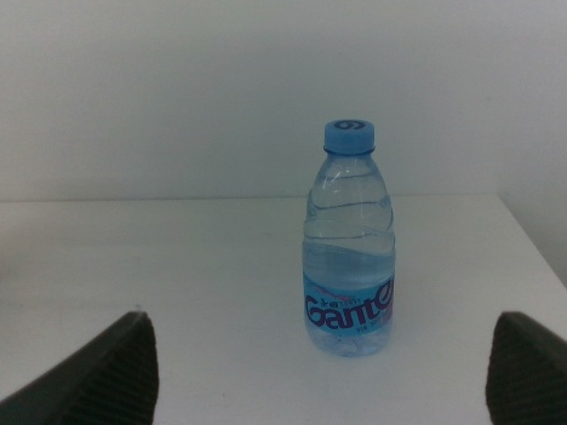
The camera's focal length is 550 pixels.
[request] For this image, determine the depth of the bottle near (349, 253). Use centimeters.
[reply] 35.7 centimeters
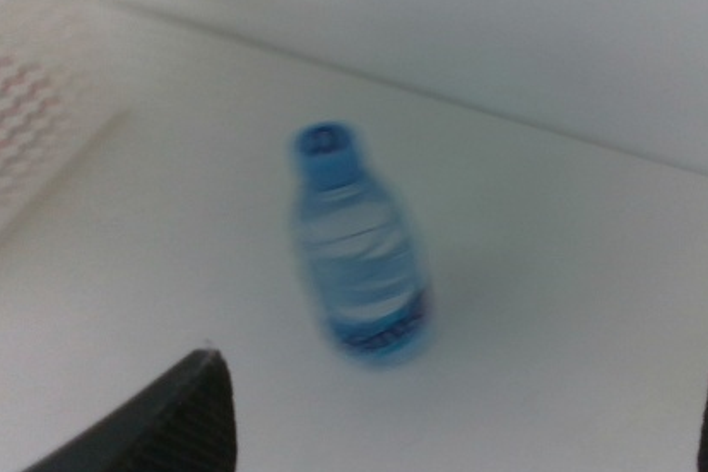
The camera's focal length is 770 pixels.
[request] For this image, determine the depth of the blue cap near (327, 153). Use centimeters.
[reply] 34.3 centimeters
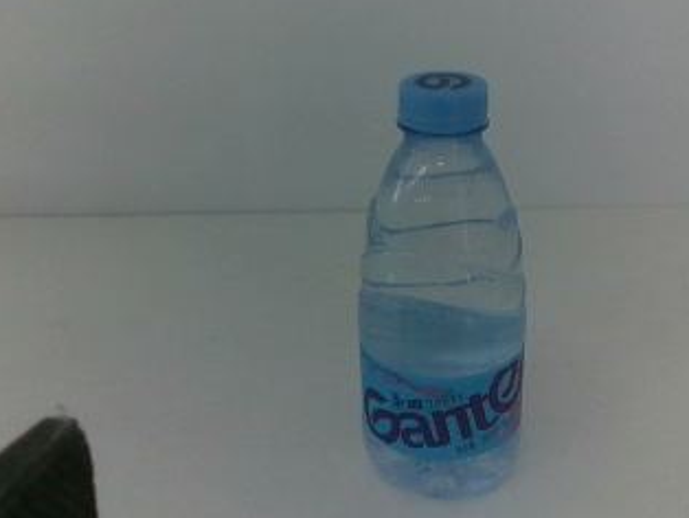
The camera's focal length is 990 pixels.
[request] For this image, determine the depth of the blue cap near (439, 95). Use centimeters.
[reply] 33.7 centimeters
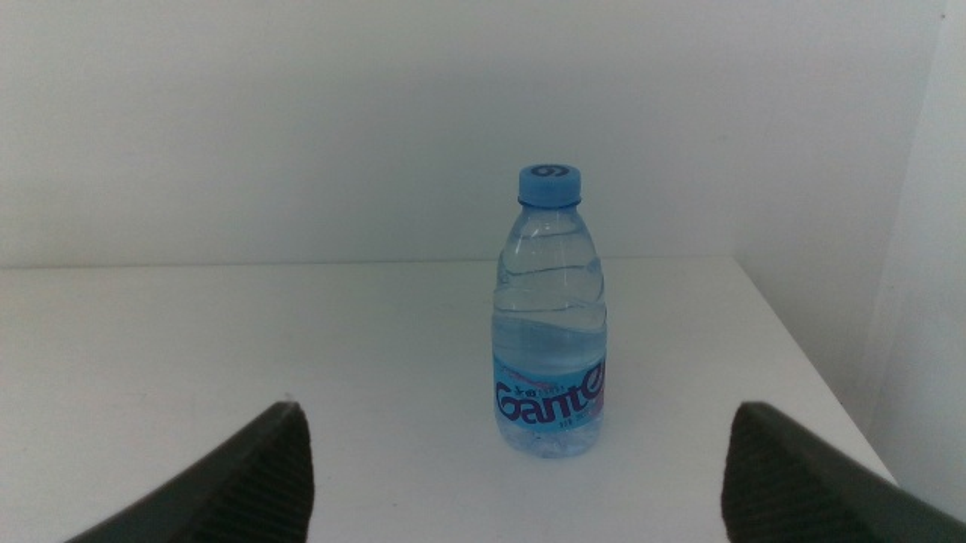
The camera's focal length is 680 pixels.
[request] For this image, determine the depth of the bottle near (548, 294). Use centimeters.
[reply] 35.4 centimeters
